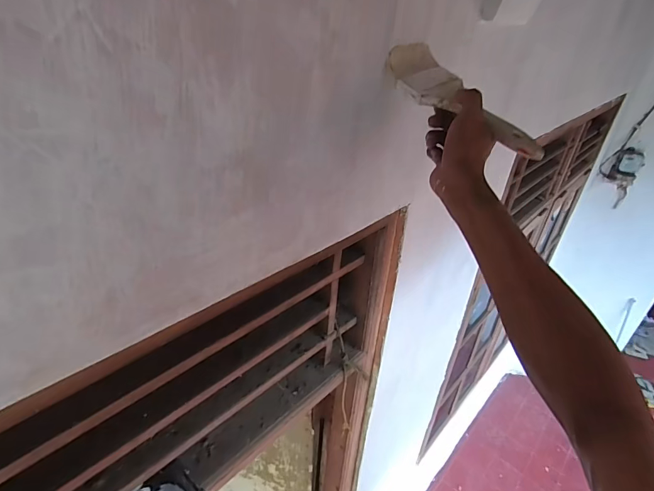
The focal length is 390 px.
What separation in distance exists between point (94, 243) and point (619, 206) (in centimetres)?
284.4

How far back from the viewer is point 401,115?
0.454 meters

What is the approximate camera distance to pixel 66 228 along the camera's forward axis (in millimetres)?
267

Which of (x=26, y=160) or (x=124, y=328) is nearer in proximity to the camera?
(x=26, y=160)

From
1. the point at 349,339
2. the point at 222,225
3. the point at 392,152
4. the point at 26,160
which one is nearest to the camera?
the point at 26,160

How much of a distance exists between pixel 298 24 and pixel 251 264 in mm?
221

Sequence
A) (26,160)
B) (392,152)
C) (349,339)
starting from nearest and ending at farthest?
(26,160)
(392,152)
(349,339)

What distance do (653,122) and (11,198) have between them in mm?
2694

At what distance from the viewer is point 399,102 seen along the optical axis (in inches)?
17.13

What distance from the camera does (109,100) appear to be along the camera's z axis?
0.822ft

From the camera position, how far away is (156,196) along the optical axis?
0.977 ft

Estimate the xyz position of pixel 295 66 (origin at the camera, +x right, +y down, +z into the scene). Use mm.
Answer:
(-25, -150, 332)

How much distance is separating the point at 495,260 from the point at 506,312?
0.048 m

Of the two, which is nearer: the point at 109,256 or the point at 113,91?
the point at 113,91

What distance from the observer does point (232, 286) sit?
1.308 feet

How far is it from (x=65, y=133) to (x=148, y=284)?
12.9 centimetres

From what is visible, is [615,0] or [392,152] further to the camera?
[615,0]

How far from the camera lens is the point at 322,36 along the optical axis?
33.6 cm

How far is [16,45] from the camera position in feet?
0.690

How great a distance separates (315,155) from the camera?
39.4cm

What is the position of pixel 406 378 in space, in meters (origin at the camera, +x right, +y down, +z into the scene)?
(0.534, 0.877, 2.544)

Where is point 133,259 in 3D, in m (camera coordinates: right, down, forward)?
(-0.143, 0.011, 0.308)

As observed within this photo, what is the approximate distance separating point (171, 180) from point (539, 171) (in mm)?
1262
